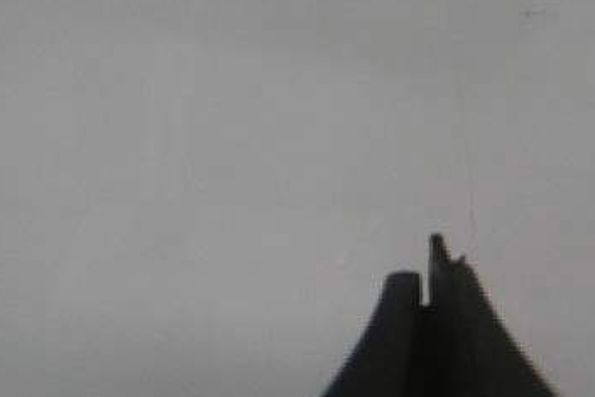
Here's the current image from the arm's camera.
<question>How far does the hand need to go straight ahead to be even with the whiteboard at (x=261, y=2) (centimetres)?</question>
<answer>21.5</answer>
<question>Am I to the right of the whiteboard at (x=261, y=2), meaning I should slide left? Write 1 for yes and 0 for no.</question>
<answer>1</answer>
